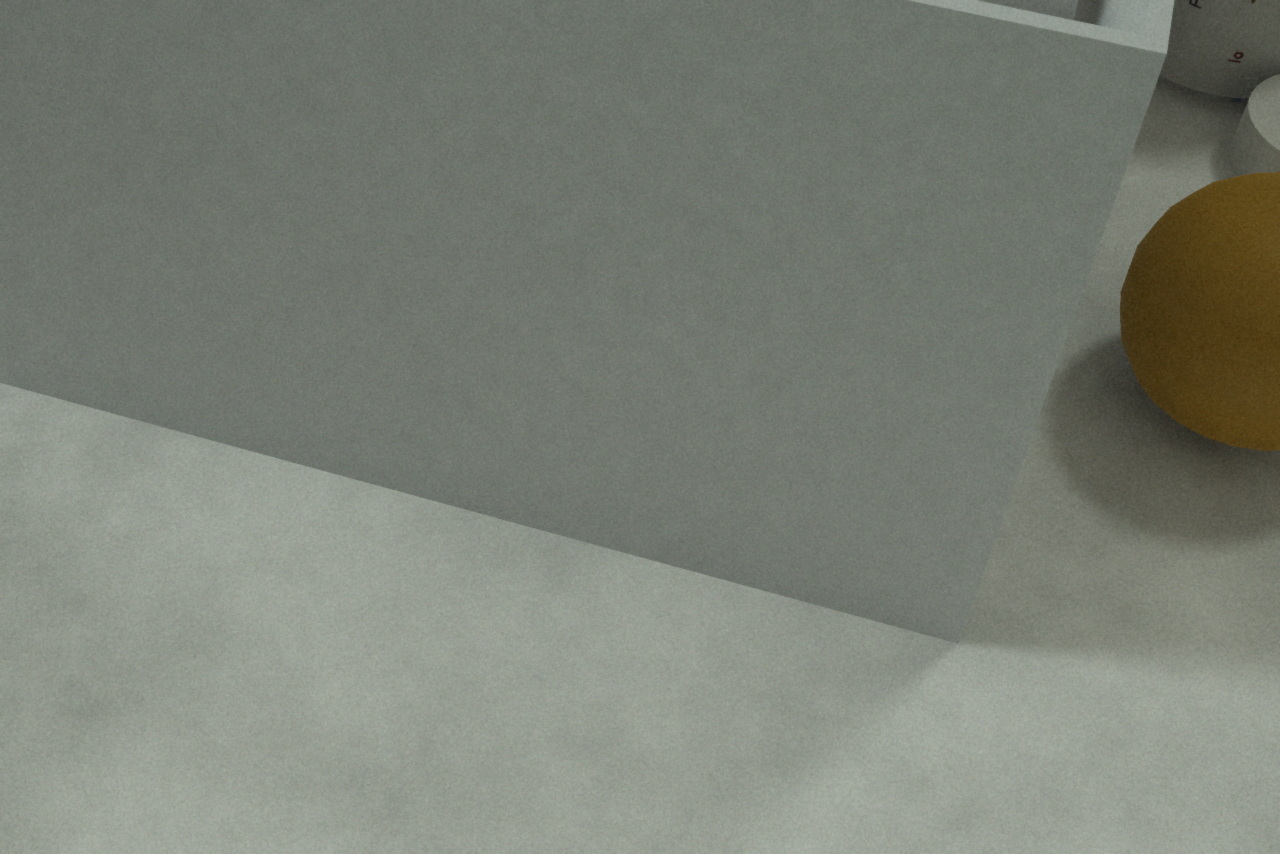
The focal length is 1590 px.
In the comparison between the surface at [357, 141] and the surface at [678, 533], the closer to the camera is the surface at [357, 141].
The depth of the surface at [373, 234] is 0.338 metres.
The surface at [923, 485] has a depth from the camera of 0.344 metres.
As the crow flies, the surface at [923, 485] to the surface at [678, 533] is 0.066 metres.
